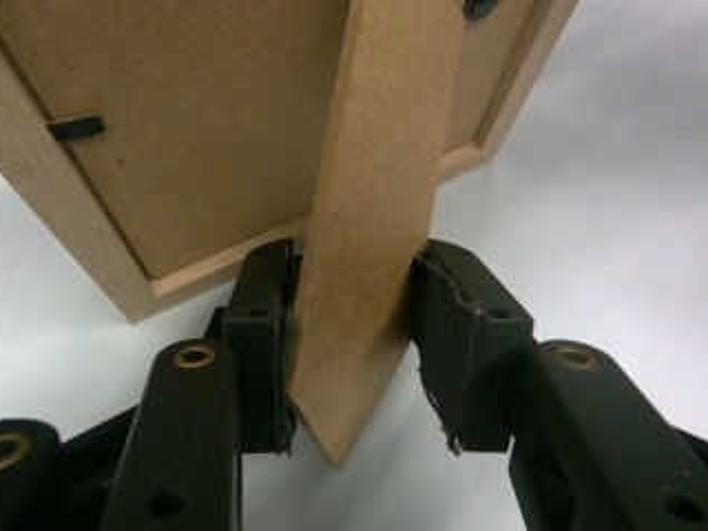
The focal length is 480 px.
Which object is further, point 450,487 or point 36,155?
point 450,487

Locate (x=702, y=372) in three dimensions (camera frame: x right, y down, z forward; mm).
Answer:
(90, 28, 133)

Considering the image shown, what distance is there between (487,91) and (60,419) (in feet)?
0.442

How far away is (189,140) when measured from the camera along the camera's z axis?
0.273 feet

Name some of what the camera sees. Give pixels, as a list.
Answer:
- fibreboard stand leg [370, 209]

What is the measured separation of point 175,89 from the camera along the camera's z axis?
2.93 inches

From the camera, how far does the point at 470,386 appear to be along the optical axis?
73 millimetres

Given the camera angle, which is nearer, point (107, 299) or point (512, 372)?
point (512, 372)

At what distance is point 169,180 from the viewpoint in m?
0.088

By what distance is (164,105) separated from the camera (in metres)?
0.076

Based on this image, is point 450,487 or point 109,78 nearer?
point 109,78

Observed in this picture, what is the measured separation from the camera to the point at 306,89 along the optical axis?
0.089 m

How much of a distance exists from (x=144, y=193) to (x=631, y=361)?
12.7 centimetres

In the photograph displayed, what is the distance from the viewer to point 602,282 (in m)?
0.143

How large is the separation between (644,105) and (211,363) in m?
0.183

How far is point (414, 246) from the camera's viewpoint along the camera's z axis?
0.308 ft

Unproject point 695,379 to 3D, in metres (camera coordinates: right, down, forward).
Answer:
(0.088, 0.030, 0.132)

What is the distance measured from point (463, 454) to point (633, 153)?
0.386ft
